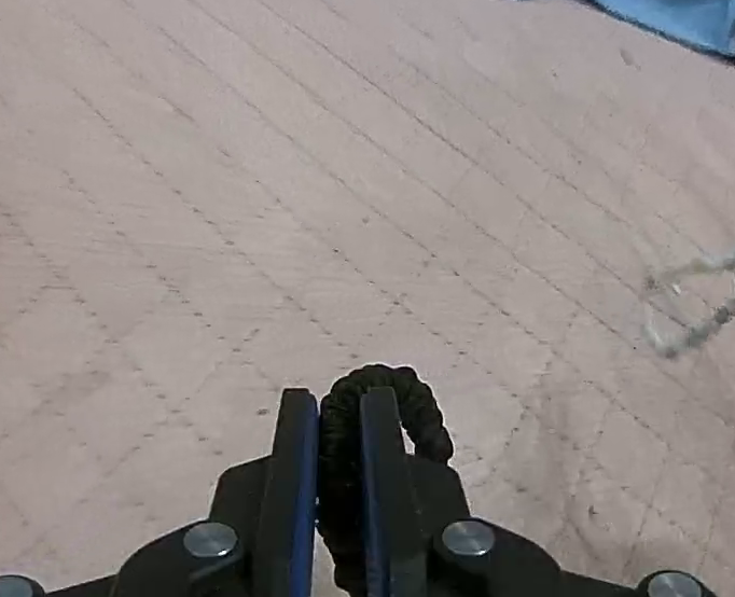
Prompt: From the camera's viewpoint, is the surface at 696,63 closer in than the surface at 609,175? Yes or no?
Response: No

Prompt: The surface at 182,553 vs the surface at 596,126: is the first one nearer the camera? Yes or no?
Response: Yes

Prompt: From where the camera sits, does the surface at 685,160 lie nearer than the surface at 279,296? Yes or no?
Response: No

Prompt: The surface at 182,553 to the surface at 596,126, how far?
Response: Approximately 0.376 metres

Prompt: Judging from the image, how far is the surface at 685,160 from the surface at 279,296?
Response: Approximately 0.292 metres

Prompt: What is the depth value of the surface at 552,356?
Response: Approximately 0.281 metres

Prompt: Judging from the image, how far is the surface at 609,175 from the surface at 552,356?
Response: Approximately 0.139 metres

